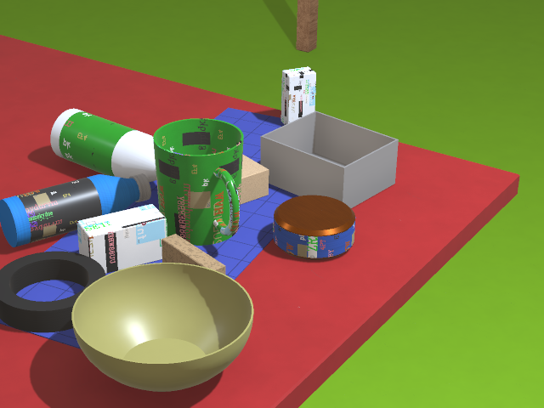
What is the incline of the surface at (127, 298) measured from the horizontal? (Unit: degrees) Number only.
59
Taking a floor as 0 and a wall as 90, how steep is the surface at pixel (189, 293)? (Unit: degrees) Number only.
59
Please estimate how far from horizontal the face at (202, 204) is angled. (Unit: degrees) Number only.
87
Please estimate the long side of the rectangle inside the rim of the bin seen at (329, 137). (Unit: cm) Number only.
11.7
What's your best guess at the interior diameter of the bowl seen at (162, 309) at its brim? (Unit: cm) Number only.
15.2
